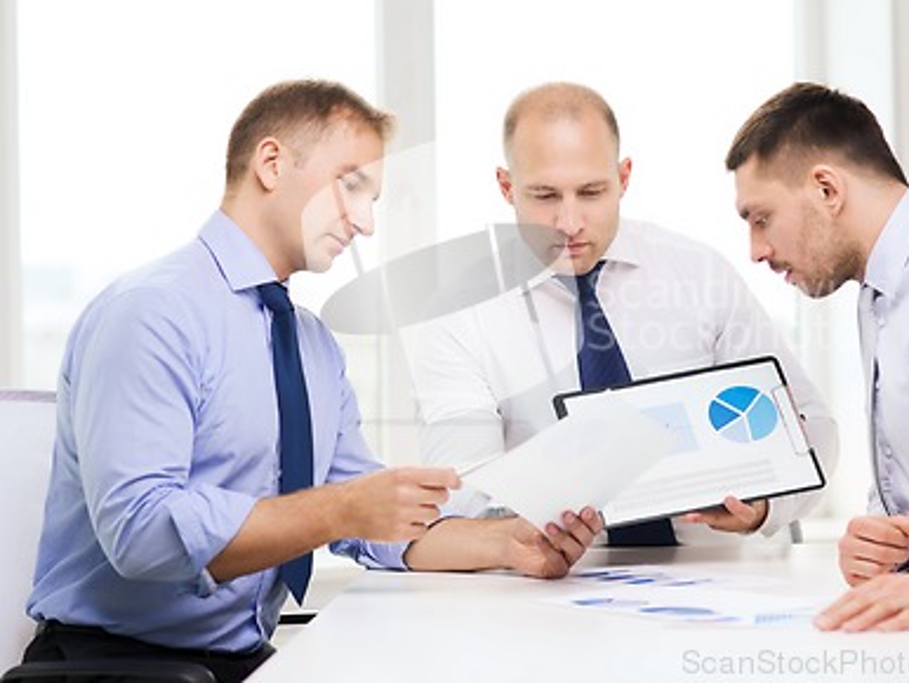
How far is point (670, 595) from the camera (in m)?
1.97
